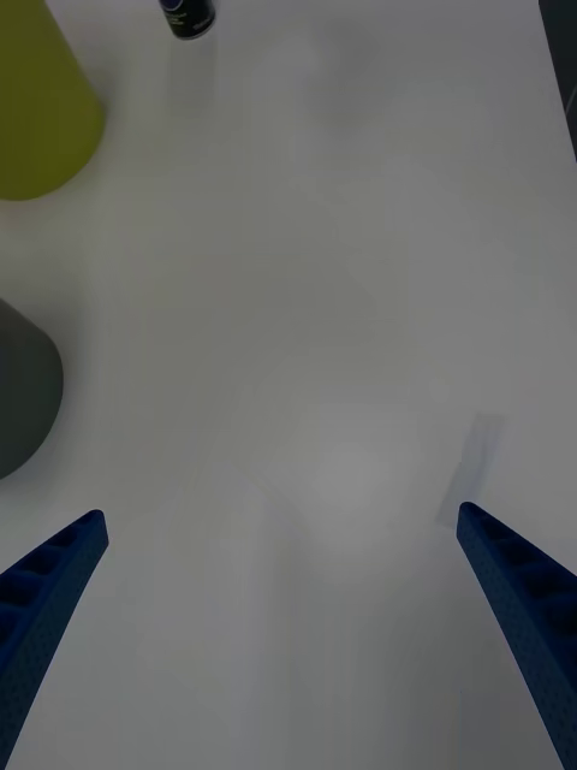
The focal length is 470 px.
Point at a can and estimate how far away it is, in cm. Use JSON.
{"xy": [190, 16], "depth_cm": 49.9}
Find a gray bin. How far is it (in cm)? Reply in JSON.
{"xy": [18, 385], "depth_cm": 35.5}
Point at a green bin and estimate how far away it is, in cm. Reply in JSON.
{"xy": [36, 108], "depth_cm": 42.4}
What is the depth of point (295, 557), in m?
0.33
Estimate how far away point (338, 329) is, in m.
0.38
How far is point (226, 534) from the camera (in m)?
0.35
